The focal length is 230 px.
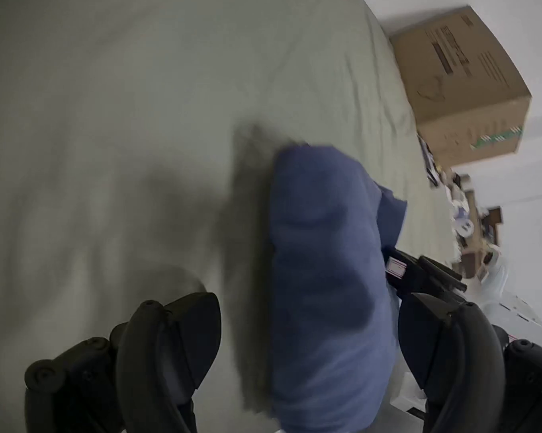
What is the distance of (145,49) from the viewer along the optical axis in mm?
99

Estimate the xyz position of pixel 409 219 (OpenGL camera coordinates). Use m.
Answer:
(0.274, -0.012, -0.396)

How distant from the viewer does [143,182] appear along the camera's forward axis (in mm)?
101

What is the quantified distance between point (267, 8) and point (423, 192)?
23.89 inches

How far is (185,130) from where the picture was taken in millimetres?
117

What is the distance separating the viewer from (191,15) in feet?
0.39

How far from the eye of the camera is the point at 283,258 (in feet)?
0.41

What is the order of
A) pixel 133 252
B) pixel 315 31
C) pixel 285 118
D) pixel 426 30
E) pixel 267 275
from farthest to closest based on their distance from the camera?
pixel 426 30 > pixel 315 31 > pixel 285 118 > pixel 267 275 > pixel 133 252

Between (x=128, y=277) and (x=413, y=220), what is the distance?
1.653 ft

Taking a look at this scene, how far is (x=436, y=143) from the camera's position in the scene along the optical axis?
757mm

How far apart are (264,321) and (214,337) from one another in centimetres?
4.4

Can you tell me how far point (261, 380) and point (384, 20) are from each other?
4.318ft

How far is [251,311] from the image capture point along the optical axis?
0.434 feet

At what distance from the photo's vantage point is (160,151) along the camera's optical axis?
0.11 metres

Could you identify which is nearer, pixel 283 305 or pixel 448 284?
pixel 283 305

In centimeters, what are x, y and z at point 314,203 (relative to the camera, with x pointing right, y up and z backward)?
(2.5, 0.7, -12.6)

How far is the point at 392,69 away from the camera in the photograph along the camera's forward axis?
0.56m

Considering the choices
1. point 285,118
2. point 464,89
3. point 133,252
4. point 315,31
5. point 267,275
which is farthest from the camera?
point 464,89

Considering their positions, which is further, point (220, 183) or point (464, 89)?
point (464, 89)

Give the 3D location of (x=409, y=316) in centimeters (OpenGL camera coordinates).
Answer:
(6.2, -4.9, -8.5)

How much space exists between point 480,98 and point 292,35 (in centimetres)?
78.9

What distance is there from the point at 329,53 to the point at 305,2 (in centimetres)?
10.2

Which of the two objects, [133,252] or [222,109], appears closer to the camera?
[133,252]
